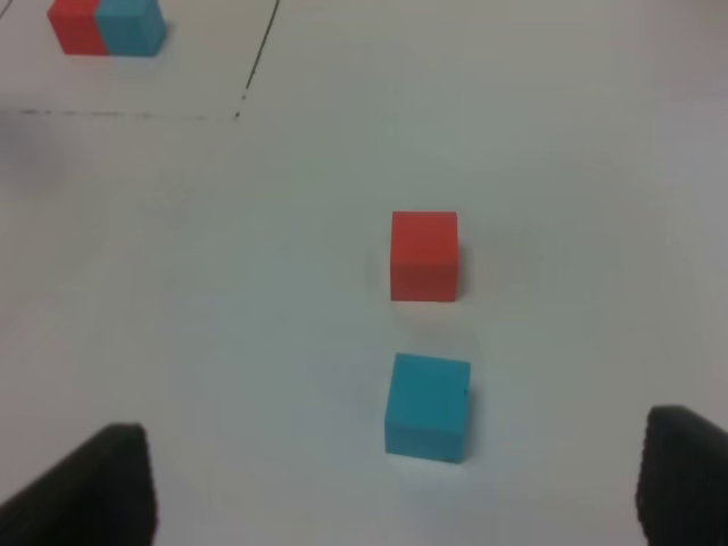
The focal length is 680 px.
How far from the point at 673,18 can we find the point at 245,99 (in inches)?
14.63

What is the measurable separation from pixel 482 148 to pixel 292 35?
8.30 inches

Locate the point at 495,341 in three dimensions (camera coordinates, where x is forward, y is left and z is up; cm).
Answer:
(39.9, -7.8, -3.7)

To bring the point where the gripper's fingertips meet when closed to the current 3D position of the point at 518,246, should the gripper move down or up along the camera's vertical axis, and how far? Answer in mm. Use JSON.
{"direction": "up", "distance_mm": 51}

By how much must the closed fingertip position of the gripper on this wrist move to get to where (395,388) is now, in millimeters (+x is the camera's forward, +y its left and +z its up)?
(226, -12, -25)

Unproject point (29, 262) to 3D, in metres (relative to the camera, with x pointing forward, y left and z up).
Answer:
(0.449, 0.216, 0.010)

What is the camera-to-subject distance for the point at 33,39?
1.994ft

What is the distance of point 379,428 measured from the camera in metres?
0.368

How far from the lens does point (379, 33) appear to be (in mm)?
595

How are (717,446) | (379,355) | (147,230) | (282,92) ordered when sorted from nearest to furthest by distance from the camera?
(717,446), (379,355), (147,230), (282,92)

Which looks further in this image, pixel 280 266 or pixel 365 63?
pixel 365 63

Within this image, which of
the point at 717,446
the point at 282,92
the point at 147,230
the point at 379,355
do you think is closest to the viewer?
the point at 717,446

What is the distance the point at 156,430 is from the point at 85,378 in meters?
0.057

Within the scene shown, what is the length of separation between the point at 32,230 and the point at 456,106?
0.319 metres

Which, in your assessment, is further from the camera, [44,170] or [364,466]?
[44,170]

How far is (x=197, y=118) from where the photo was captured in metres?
0.533

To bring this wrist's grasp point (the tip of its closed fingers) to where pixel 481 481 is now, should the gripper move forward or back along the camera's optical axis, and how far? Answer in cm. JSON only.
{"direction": "forward", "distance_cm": 22.8}

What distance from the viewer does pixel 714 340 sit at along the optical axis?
39.4 centimetres

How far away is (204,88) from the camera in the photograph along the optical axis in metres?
0.557

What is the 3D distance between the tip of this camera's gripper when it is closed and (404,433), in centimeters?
22.6

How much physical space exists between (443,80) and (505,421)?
29.8cm

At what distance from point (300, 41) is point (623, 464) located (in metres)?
0.425

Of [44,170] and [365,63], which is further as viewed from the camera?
[365,63]

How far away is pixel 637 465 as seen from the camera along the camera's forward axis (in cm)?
35.1

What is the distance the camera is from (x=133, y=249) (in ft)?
1.486

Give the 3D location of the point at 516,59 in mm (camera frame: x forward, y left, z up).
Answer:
(565, -127, 178)

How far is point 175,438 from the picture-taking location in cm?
36.9
